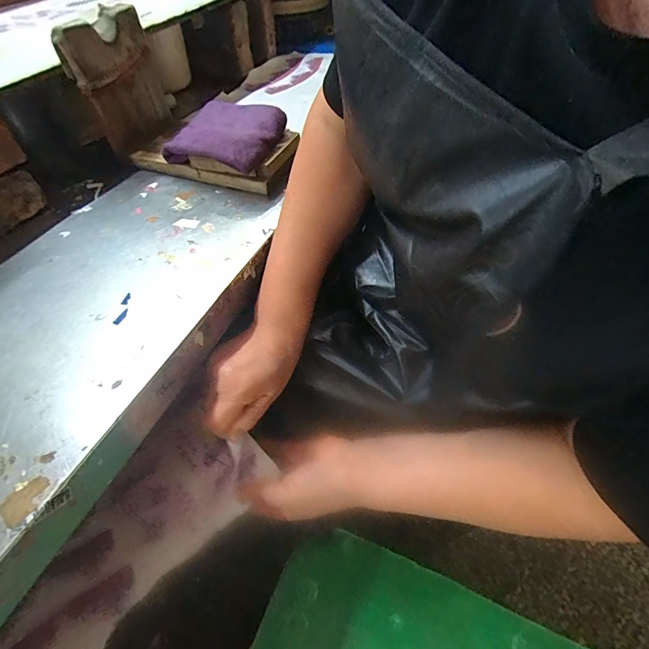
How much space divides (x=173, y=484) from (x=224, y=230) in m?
0.28

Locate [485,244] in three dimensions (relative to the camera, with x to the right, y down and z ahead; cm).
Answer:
(9.1, -4.5, 20.5)

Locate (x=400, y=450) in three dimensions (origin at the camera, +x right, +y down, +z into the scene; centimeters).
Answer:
(7.4, 12.3, 35.2)

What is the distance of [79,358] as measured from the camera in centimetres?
30.3

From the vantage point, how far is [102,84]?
44.3 centimetres

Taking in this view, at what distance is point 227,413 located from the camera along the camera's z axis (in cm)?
33.0

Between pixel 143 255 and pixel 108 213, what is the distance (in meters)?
0.11

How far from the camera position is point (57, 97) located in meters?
0.44

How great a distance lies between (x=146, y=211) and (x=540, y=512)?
0.50 metres

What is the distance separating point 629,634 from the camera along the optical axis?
692 mm

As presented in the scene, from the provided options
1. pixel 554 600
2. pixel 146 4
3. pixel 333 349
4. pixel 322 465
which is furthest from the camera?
pixel 554 600

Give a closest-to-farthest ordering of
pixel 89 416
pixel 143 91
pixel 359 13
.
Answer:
pixel 359 13
pixel 89 416
pixel 143 91

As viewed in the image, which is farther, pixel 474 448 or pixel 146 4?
pixel 146 4

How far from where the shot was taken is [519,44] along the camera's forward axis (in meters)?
0.18

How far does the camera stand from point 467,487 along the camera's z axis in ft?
1.01

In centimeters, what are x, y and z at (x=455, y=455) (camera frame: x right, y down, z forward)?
(12.0, 12.0, 32.9)

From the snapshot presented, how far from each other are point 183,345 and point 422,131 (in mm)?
246

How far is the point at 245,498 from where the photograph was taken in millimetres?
365

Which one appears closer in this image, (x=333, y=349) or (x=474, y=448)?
(x=474, y=448)

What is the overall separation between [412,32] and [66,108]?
478 mm

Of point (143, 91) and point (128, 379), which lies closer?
point (128, 379)

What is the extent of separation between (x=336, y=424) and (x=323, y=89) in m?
0.33

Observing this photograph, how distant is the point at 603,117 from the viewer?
0.515 feet
